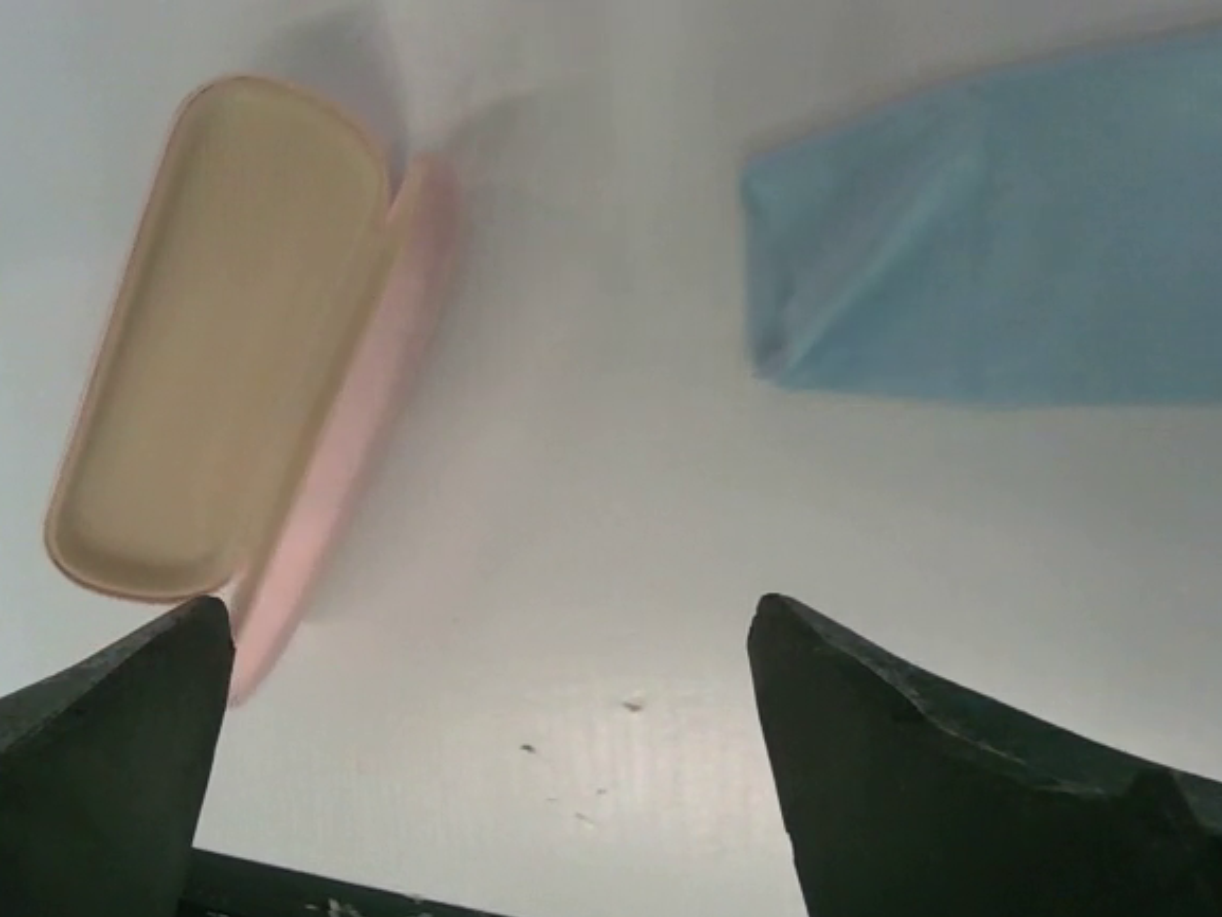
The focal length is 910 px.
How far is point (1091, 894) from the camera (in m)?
0.07
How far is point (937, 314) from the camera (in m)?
0.20
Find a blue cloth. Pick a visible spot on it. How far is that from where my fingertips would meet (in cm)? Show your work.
Where the fingertips would meet: at (490, 614), depth ~ 14.9 cm
Blue cloth: at (1083, 234), depth ~ 18.5 cm
Forward = object depth - fingertip depth = 18.5 - 14.9 = 3.6 cm
Right of the fingertips ~ 12.1 cm
Down from the fingertips ~ -7.4 cm
Total distance = sqrt(forward**2 + right**2 + down**2) = sqrt(3.6**2 + 12.1**2 + (-7.4)**2) = 14.6 cm
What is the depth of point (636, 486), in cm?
23.6
